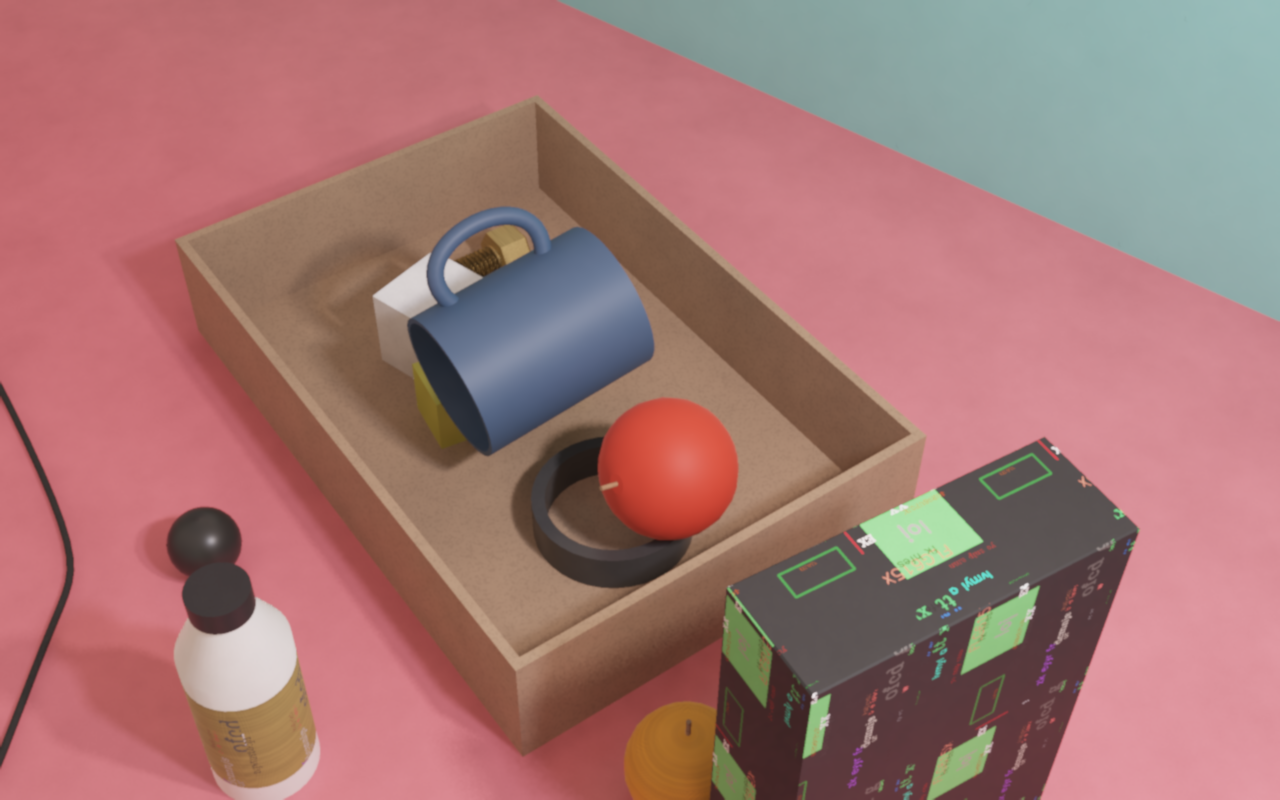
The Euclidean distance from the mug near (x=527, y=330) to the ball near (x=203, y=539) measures 20.5 cm.
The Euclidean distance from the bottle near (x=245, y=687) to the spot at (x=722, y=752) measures 21.5 cm.
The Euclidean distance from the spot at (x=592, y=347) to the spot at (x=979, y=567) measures 30.5 cm.
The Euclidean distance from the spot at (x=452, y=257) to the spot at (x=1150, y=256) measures 46.5 cm.
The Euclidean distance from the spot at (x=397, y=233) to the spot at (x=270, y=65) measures 24.8 cm.
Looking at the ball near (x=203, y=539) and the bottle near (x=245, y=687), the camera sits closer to the bottle.
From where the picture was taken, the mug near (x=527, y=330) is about 83.9 cm away.
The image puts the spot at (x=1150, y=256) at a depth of 105.8 cm.
